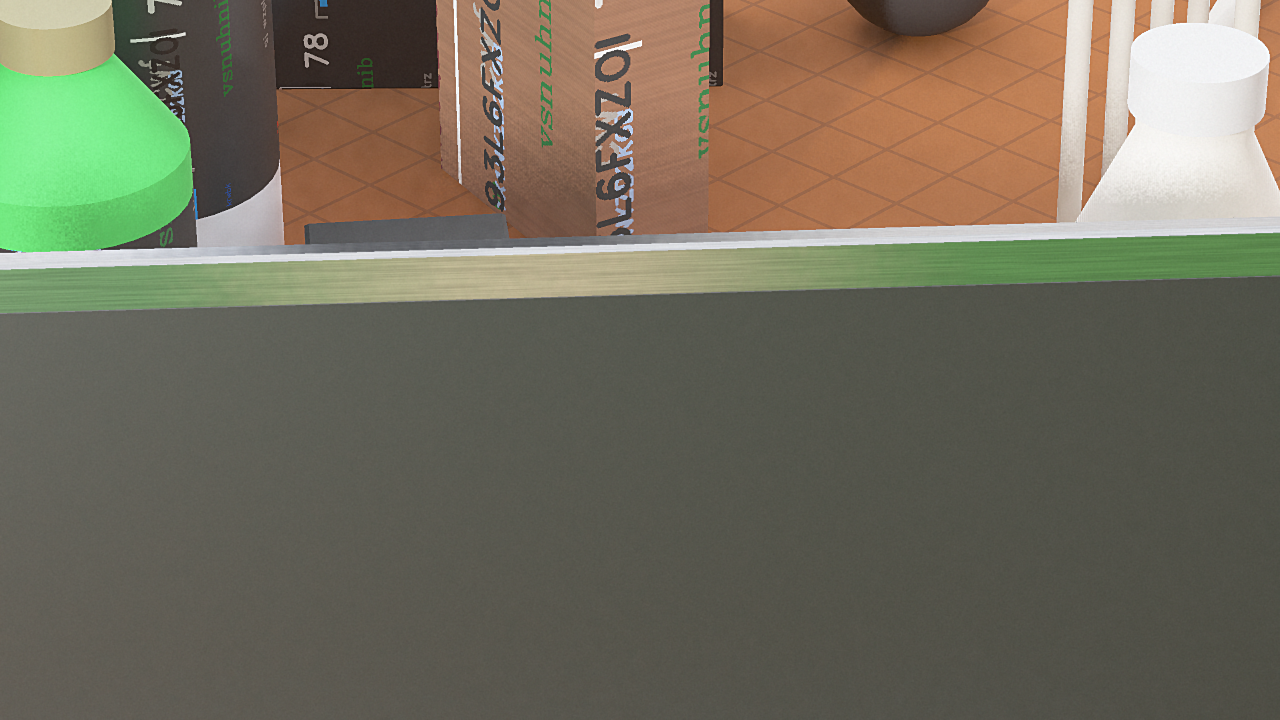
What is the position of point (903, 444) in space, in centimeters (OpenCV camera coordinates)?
(4.8, 1.5, 72.8)

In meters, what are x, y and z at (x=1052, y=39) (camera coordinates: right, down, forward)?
(0.133, -0.103, 1.302)

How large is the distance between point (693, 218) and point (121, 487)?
458 millimetres

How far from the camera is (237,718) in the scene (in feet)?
2.418

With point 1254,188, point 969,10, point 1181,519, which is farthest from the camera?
point 969,10

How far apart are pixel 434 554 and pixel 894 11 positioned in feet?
1.907

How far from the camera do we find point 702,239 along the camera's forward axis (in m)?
0.717

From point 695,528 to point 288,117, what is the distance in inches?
21.61

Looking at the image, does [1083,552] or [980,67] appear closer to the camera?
[1083,552]

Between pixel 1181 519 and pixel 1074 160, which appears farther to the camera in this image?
pixel 1074 160

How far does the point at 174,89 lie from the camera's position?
42.96 inches

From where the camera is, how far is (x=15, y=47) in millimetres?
1007

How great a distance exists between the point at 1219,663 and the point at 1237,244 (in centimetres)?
8.0

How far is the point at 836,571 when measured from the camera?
73.4 cm

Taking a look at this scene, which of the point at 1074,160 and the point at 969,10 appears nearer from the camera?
the point at 1074,160

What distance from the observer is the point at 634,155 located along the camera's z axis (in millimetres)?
1141

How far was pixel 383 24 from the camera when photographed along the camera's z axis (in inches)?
49.62

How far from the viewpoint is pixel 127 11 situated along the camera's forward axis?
3.532 feet

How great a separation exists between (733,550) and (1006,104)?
1.806ft

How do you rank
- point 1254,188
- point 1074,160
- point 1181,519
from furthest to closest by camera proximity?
point 1074,160, point 1254,188, point 1181,519

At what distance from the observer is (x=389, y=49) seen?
4.149 ft

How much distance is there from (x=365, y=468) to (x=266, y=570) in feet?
0.087

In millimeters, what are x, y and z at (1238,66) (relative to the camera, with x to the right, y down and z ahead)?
(129, -63, 872)
